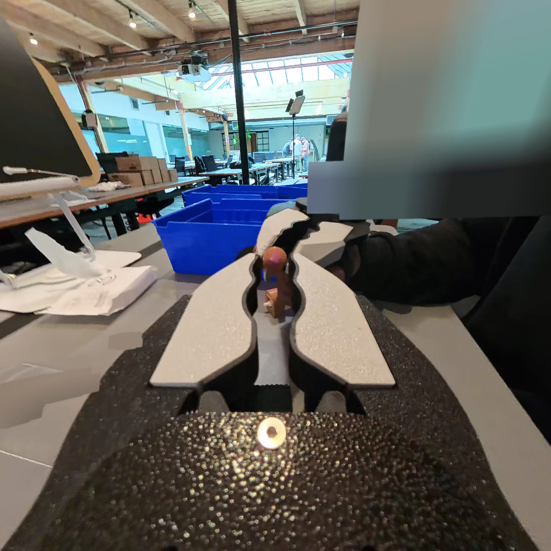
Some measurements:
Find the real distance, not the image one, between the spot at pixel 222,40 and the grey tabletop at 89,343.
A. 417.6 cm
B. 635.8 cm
B.

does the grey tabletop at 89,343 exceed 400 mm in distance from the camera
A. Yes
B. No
B.

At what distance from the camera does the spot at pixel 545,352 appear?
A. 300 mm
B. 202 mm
B.

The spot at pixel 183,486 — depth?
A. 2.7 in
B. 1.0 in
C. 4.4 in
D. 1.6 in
D.

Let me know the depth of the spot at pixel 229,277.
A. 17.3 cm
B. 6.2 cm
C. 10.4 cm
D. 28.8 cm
C.

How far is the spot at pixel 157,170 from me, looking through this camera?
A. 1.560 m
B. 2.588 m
B.

